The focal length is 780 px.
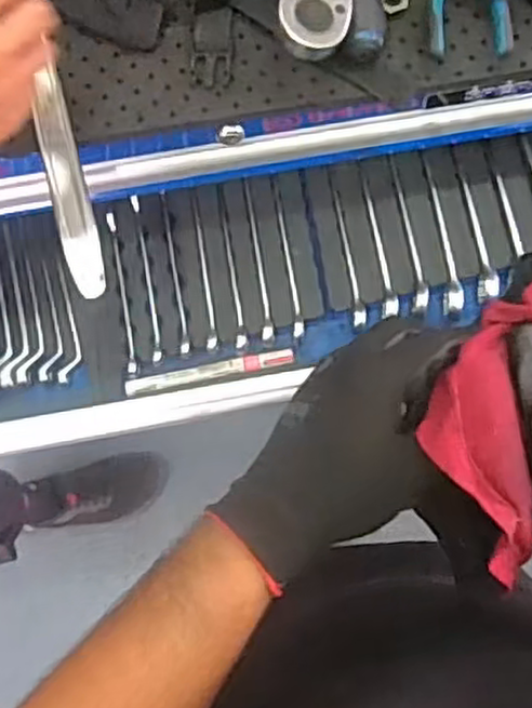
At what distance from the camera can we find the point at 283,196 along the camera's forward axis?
2.235ft

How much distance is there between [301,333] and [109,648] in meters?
0.334

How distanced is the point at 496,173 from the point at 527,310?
1.007ft

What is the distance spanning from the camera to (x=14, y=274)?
684 mm

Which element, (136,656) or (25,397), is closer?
(136,656)

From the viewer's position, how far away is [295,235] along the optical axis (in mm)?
676

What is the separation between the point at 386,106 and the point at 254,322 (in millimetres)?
214

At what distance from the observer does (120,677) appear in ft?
1.188

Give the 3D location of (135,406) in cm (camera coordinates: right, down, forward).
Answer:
(-10.7, 4.2, 65.6)

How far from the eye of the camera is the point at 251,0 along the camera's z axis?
543mm

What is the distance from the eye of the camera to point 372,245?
26.18 inches

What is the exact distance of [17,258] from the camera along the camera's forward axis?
68.6cm

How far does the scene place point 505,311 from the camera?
407 mm

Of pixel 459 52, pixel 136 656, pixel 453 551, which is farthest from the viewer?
pixel 459 52

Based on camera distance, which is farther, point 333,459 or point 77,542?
point 77,542

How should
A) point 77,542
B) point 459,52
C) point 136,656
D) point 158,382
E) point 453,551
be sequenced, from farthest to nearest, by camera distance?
point 77,542, point 158,382, point 459,52, point 453,551, point 136,656

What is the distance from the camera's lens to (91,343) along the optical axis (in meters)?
0.668

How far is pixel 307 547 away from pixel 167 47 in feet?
1.191

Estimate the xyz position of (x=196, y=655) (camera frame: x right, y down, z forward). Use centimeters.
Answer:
(-3.0, 13.3, 36.1)

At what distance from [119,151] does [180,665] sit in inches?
19.18

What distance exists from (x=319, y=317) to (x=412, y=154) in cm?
17.2

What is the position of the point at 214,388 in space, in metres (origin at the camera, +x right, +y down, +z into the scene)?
(-0.042, 0.027, 0.652)

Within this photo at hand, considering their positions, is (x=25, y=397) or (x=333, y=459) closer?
(x=333, y=459)
